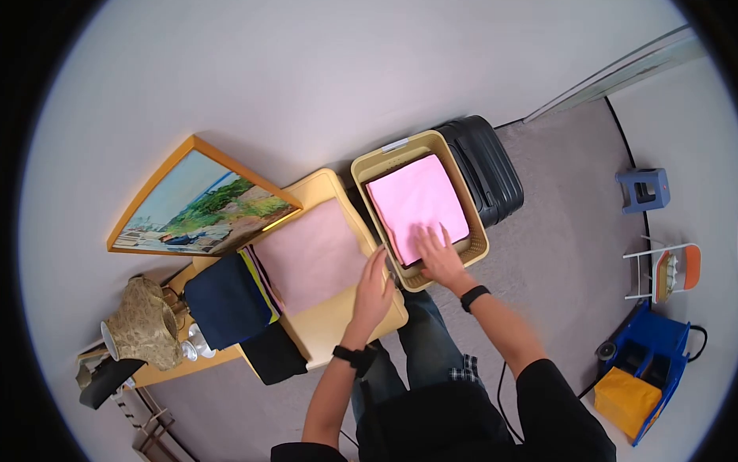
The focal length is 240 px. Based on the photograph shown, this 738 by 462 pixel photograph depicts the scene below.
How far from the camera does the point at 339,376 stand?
351 mm

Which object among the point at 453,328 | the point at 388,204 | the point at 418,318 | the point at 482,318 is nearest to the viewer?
the point at 482,318

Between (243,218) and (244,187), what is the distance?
5.52 inches

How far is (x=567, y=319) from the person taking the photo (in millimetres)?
1231

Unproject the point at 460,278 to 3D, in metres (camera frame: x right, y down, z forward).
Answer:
(0.190, 0.099, 0.476)

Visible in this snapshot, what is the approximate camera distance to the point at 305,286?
0.622m

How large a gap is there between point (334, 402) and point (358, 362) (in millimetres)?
98

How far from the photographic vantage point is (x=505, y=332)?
32.0 centimetres

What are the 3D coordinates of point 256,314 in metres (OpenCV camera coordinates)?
(-0.274, 0.196, 0.515)

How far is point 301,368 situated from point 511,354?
0.583 metres

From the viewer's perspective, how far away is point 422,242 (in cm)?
54.6

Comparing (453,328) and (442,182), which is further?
(453,328)

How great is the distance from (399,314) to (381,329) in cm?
6.5

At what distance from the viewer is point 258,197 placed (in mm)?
458

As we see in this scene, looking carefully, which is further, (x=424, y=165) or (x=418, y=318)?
(x=418, y=318)

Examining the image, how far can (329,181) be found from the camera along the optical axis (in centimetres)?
62.8

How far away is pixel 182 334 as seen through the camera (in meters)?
0.756

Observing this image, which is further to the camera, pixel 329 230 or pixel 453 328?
pixel 453 328

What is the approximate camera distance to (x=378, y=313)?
43.3 cm

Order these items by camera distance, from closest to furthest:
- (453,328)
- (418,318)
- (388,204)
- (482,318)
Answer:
1. (482,318)
2. (388,204)
3. (418,318)
4. (453,328)

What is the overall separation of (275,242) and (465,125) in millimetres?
654

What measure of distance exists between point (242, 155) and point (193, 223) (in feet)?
0.556

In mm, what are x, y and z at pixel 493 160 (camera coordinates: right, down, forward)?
(365, -215, 633)
